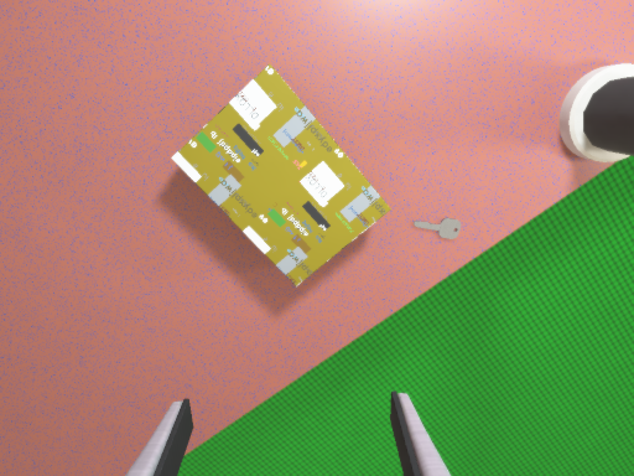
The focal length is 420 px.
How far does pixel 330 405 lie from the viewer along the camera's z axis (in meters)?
1.411

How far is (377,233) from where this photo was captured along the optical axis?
450mm

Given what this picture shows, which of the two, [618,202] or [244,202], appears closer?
[244,202]

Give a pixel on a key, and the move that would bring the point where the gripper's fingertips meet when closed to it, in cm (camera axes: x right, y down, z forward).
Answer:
(442, 227), offset (14.3, -7.2, 29.8)

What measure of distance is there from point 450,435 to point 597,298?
66.4cm

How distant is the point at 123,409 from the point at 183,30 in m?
0.433

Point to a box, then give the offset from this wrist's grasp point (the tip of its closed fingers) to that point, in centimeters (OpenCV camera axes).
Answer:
(281, 177), offset (-2.2, -11.3, 21.9)

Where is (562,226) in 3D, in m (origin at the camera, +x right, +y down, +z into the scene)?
(0.720, -0.034, 1.234)

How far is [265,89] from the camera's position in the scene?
0.345m

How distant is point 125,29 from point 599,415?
1.762 m

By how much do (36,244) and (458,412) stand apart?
4.546 feet

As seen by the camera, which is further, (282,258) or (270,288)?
(270,288)

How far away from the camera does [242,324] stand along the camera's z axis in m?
0.480

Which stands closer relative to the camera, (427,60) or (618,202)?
(427,60)

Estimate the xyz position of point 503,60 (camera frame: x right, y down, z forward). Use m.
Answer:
(0.177, -0.169, 0.400)

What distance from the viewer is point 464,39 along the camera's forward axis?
1.291 feet

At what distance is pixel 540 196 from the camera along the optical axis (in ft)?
1.451

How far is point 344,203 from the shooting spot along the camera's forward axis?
0.377 m

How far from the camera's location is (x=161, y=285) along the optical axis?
1.519ft
